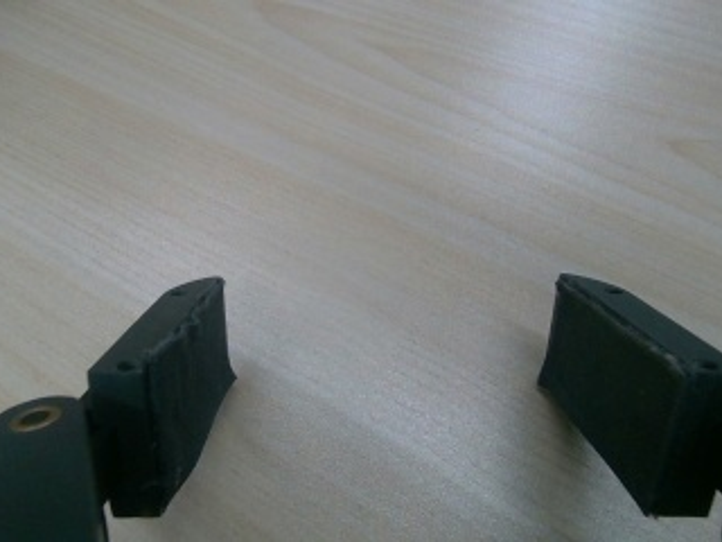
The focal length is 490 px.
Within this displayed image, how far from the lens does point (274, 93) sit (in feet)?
0.517

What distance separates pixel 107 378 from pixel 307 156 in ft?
0.319

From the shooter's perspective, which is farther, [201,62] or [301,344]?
[201,62]

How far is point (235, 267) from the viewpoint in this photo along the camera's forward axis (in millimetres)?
125

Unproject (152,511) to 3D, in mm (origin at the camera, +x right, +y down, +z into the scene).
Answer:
(-29, 33, 67)

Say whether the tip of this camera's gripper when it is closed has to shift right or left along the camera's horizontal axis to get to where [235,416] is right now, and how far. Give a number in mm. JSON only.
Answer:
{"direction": "left", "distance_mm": 32}

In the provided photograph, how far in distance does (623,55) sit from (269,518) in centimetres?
17.6

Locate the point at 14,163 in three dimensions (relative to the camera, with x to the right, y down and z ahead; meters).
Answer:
(-0.104, -0.032, 0.143)

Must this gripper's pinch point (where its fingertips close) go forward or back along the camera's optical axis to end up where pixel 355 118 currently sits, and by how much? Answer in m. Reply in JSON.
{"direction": "forward", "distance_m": 0.039}

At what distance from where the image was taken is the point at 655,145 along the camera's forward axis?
0.480 feet

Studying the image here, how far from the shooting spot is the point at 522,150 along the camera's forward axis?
0.145 meters

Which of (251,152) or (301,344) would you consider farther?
(251,152)

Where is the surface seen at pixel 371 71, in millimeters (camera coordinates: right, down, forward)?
(3, -66, 163)

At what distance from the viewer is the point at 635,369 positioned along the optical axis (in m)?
0.070

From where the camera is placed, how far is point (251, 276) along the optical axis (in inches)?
4.87

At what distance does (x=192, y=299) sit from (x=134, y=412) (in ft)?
0.076

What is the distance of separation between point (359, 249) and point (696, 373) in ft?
0.263

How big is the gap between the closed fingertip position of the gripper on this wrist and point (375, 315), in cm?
0.7

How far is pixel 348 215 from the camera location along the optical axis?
133 mm

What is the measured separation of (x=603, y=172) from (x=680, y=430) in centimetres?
9.5

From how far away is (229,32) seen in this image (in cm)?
17.4

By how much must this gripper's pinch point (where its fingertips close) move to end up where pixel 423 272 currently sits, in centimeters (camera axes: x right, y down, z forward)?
(1.1, -0.6, 1.2)

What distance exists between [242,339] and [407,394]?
40mm

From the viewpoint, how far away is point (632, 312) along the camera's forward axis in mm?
76

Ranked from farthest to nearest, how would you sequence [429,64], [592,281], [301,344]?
[429,64], [301,344], [592,281]

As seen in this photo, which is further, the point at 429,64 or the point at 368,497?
the point at 429,64

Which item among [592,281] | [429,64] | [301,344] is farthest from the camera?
[429,64]
